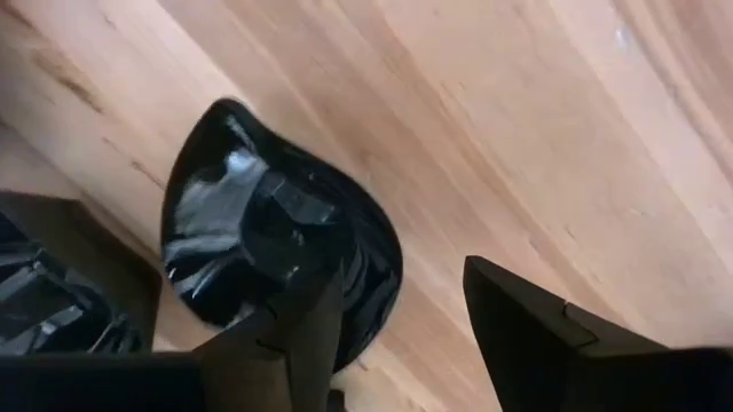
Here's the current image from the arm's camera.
[INFO] pixel x=141, y=18 distance from viewpoint: 12.3 cm
[INFO] nearer item, pixel x=404, y=22 vs pixel x=113, y=210: Pixel x=404, y=22
[INFO] farther one between pixel x=112, y=339 and pixel x=641, y=151: Pixel x=112, y=339
[INFO] pixel x=184, y=47 depth (from camera): 12.4 cm
[INFO] depth of pixel x=400, y=271: 13.8 cm
